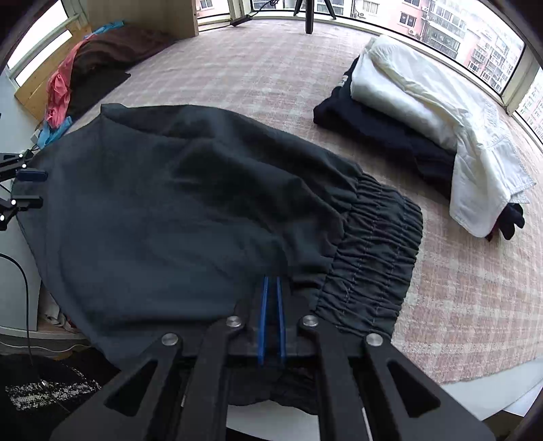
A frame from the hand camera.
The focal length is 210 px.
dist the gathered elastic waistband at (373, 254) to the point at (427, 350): 8.8 cm
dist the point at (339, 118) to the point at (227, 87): 14.9 cm
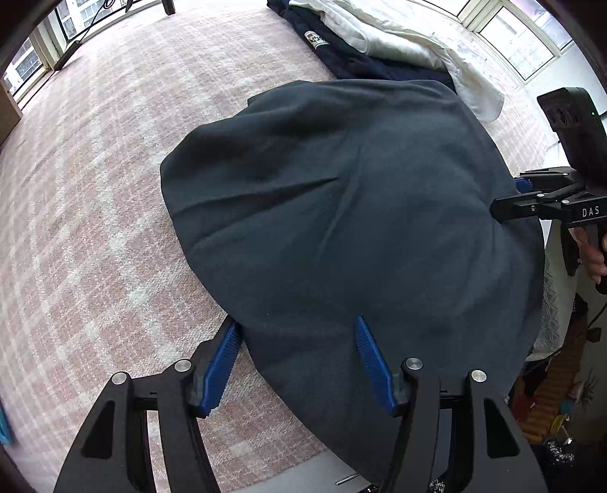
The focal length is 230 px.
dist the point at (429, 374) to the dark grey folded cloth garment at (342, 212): 8.9 cm
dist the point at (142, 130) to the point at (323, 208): 14.9 cm
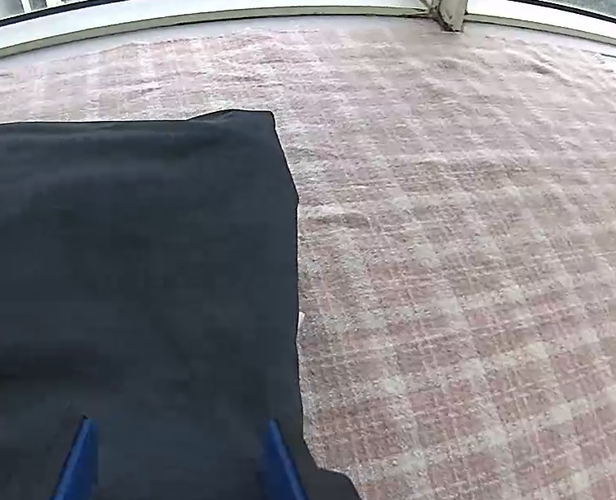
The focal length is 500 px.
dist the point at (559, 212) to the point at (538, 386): 15.0 cm
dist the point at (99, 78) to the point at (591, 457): 45.7 cm
